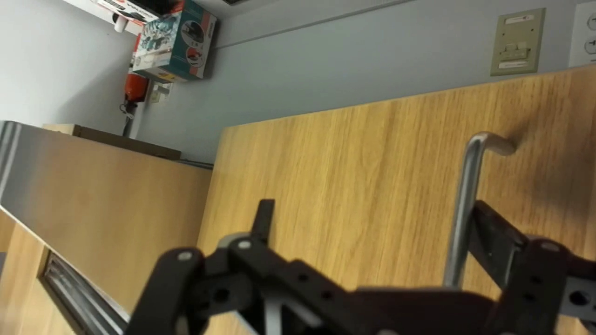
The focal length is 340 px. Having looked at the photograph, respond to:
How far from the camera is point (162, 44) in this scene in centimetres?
126.0

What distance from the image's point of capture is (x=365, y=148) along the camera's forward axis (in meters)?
0.33

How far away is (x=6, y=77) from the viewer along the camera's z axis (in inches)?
54.93

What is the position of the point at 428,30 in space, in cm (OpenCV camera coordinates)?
(27.6, -29.4, 72.9)

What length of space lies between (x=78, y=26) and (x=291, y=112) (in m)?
1.23

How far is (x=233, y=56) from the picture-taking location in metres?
1.23

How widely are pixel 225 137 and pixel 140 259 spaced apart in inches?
7.98

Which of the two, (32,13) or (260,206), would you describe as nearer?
(260,206)

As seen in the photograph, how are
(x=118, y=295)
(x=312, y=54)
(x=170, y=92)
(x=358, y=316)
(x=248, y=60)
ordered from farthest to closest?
1. (x=170, y=92)
2. (x=248, y=60)
3. (x=312, y=54)
4. (x=118, y=295)
5. (x=358, y=316)

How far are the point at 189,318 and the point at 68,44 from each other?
6.055ft

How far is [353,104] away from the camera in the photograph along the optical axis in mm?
829

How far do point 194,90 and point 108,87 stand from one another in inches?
23.71

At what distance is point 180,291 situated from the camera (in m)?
0.09

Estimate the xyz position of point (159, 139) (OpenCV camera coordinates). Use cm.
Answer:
(-62.6, -12.8, 152.4)

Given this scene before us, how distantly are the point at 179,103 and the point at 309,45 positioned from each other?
72.7 cm

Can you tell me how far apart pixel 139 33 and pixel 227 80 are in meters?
0.63

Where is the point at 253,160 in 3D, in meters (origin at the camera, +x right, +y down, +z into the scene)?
(-0.061, -0.010, 0.462)

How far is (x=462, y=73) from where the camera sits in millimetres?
663

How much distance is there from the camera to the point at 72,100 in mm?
1584

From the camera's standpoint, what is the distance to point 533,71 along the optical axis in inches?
22.86

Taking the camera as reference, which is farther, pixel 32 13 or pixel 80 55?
pixel 80 55

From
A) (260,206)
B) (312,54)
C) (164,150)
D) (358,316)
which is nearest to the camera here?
(358,316)

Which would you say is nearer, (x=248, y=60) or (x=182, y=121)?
(x=248, y=60)
